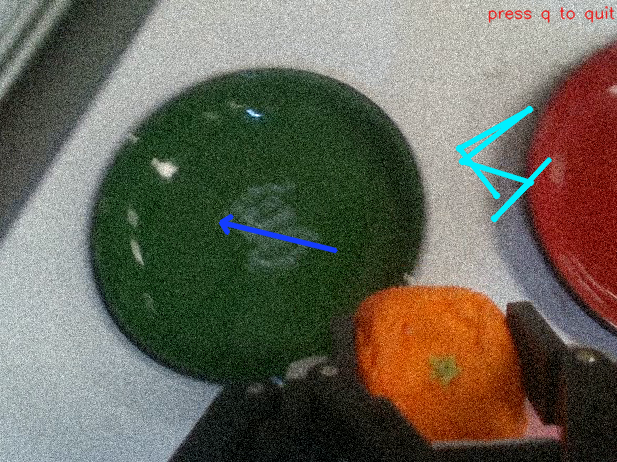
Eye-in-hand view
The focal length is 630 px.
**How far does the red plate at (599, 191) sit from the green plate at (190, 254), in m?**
Roughly 0.282 meters

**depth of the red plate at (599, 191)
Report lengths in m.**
Roughly 0.432 meters

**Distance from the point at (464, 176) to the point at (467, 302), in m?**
Roughly 0.290 meters

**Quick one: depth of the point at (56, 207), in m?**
Roughly 0.458 meters

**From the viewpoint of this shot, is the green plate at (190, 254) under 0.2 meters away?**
No

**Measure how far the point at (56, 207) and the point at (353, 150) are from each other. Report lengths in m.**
Roughly 0.215 meters

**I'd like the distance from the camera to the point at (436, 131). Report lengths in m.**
Roughly 0.459 meters

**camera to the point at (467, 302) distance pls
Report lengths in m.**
Roughly 0.172 meters

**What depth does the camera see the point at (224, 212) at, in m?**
Roughly 0.446 meters

